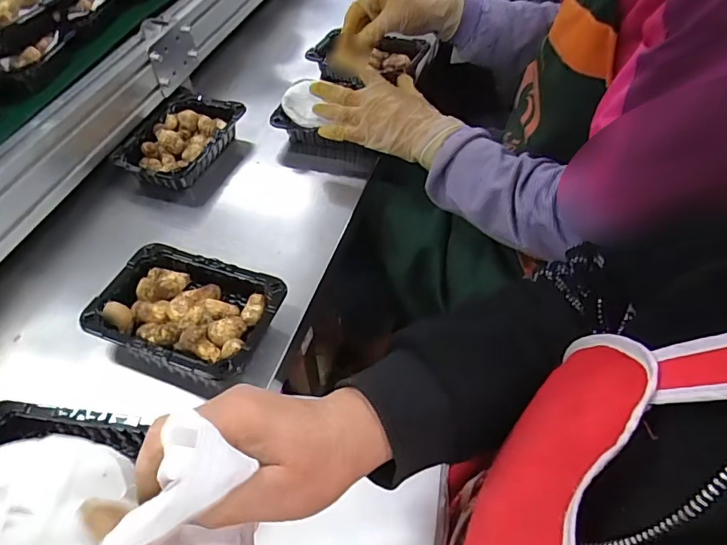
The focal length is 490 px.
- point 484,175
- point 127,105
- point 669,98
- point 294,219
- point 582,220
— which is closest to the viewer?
point 669,98

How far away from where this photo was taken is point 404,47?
2.703ft

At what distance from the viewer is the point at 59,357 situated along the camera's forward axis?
1.900 ft

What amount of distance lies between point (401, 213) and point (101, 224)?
40.6 cm

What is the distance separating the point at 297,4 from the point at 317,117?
0.637 meters

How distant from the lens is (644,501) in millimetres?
200

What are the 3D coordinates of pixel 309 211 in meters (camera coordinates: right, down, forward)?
(-0.072, -0.080, 0.634)

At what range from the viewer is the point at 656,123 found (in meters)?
0.385

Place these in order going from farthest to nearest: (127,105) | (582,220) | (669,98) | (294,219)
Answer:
(127,105)
(294,219)
(582,220)
(669,98)

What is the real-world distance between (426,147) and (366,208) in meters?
0.163

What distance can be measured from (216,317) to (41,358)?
25.4 cm

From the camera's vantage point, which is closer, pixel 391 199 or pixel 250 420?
pixel 250 420

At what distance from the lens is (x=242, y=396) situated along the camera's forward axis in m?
0.252

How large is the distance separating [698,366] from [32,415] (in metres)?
0.491

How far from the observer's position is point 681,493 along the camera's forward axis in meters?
0.197

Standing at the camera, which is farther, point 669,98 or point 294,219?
point 294,219

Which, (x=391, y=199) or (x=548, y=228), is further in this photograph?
(x=391, y=199)

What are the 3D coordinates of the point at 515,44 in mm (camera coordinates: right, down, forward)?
(218, -330, 719)

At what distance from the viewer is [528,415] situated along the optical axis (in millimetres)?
295

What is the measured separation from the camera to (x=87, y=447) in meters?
0.253

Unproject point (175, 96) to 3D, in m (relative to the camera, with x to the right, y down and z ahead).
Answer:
(-0.298, -0.279, 0.750)

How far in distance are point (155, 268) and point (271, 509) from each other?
1.191ft

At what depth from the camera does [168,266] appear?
53.3 centimetres
